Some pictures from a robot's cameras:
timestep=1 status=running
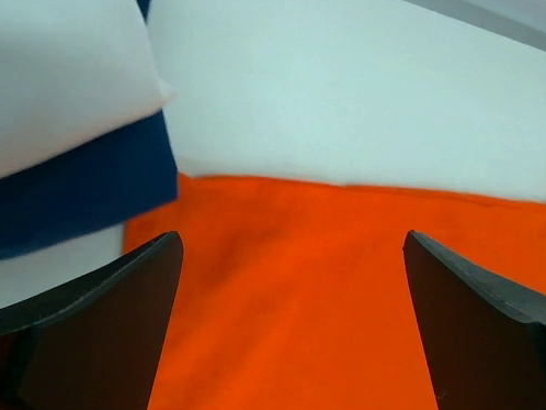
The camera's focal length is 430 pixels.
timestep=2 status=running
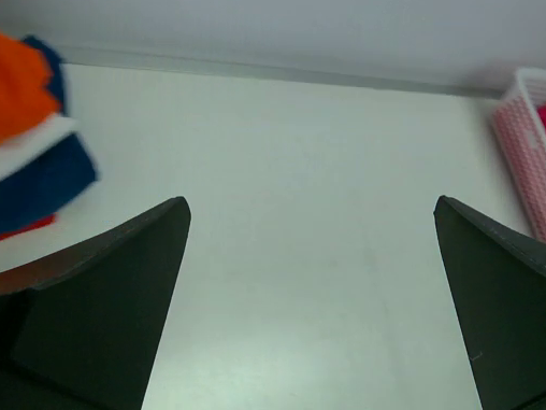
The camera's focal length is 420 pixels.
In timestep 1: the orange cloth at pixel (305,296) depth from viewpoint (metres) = 0.26
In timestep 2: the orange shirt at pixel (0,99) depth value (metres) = 0.30
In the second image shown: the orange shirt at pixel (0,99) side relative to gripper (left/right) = left
